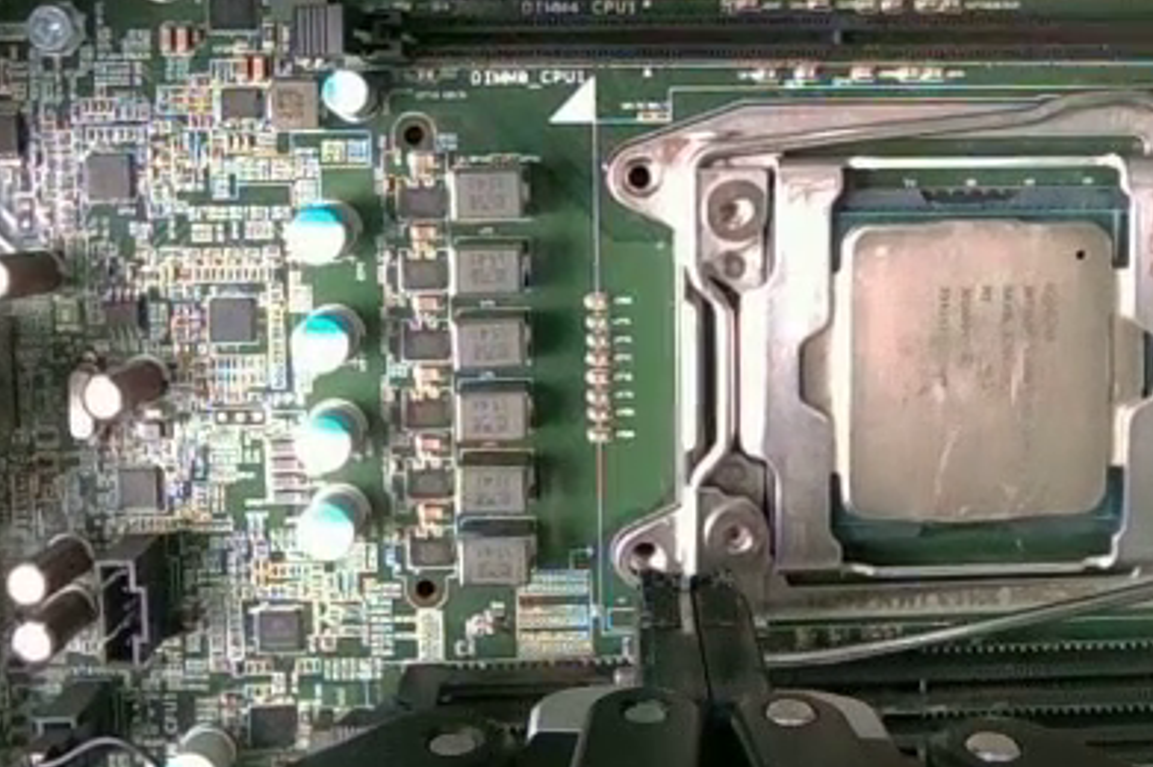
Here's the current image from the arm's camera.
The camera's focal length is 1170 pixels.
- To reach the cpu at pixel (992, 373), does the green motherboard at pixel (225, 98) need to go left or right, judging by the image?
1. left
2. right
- 2
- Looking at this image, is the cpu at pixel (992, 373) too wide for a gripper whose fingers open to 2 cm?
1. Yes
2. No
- 1
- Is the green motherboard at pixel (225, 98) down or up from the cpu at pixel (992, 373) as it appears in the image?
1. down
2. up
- 2
